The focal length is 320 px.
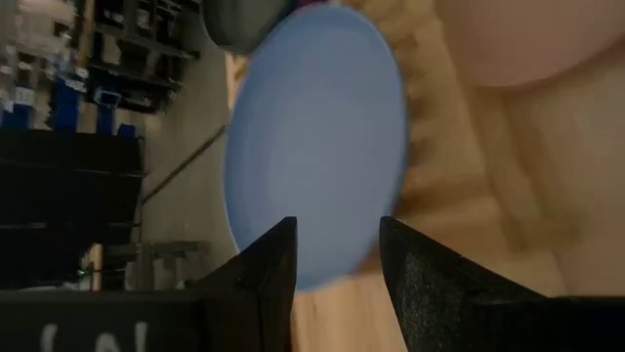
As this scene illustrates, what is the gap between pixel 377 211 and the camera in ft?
0.565

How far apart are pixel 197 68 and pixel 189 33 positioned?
81.9 centimetres

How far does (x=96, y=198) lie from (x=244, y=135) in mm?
4168

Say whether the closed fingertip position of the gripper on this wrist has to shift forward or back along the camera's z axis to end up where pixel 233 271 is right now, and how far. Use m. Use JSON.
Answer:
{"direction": "back", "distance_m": 0.042}

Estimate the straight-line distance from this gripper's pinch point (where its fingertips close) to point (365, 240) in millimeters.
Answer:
68

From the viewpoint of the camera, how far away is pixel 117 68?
3.839m

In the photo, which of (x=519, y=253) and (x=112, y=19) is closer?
(x=519, y=253)

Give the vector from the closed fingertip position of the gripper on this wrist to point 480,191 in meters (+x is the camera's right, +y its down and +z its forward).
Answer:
(0.072, -0.013, 0.046)

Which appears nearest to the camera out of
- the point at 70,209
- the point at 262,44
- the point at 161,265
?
the point at 262,44

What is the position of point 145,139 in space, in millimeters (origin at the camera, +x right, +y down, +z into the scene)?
(-2458, -581, 4540)

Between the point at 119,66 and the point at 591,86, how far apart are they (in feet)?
15.274

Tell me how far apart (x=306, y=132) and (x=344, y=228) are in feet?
0.287

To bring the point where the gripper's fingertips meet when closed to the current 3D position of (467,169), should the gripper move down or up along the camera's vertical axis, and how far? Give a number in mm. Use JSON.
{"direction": "up", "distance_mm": 24}

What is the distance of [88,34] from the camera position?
3.371 m

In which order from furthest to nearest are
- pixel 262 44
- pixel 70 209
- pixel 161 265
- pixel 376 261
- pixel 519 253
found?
pixel 70 209, pixel 161 265, pixel 262 44, pixel 376 261, pixel 519 253

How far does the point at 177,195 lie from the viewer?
3340mm

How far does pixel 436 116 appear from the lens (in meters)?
0.178

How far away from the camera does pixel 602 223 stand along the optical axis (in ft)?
0.819

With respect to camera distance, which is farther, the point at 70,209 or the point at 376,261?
the point at 70,209

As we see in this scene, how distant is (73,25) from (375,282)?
4.535 meters

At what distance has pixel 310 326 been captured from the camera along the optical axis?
50.2 centimetres

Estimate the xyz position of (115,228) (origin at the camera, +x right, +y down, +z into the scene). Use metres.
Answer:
(-2.345, 0.572, 3.686)

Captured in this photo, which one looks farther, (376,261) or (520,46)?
(520,46)

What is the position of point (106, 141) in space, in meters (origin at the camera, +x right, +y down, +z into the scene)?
(-2.565, -0.471, 3.860)

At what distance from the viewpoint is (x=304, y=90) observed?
25.0 centimetres

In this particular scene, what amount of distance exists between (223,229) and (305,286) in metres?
2.400

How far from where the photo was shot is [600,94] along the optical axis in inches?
10.28
